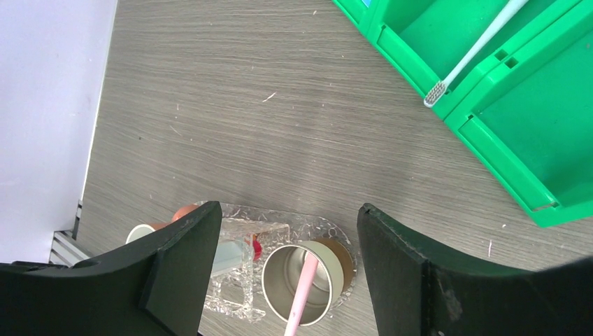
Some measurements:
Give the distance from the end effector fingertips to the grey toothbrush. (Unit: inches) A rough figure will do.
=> 10 inches
